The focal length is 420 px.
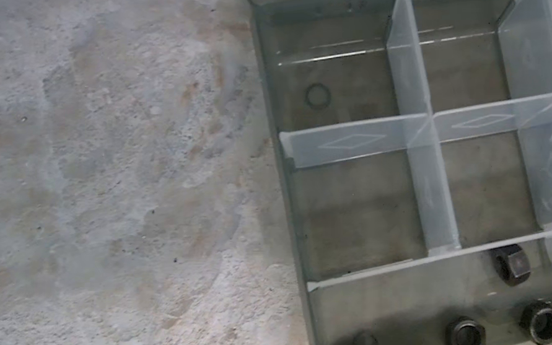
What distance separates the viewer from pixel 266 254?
0.247 metres

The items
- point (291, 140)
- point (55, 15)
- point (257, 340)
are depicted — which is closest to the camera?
point (291, 140)

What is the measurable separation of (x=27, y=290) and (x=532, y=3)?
308 millimetres

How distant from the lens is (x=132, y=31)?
28.5 centimetres

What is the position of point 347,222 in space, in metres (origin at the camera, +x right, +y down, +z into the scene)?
(0.043, 0.028, 0.244)

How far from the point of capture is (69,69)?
0.929ft

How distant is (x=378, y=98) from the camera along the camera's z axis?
258 mm

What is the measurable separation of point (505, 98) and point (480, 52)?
0.103ft

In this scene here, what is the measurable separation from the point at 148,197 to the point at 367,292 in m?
0.134

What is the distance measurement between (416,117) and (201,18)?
149 mm

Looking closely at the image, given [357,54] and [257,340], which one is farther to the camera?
[357,54]

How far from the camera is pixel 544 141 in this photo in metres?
0.214

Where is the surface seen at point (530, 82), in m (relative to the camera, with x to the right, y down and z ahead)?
(0.145, -0.050, 0.222)

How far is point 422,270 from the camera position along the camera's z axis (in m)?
0.232

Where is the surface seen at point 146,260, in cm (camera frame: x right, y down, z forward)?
(-7.0, 4.8, 25.4)

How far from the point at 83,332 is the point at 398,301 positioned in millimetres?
175

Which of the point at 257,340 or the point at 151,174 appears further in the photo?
the point at 151,174

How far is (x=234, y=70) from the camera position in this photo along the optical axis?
27.3 cm

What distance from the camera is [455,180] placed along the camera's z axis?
242 millimetres

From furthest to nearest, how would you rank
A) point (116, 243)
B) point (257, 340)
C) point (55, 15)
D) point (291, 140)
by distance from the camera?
point (55, 15)
point (116, 243)
point (257, 340)
point (291, 140)

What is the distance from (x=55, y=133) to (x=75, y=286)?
8.1 cm

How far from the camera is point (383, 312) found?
0.753 ft
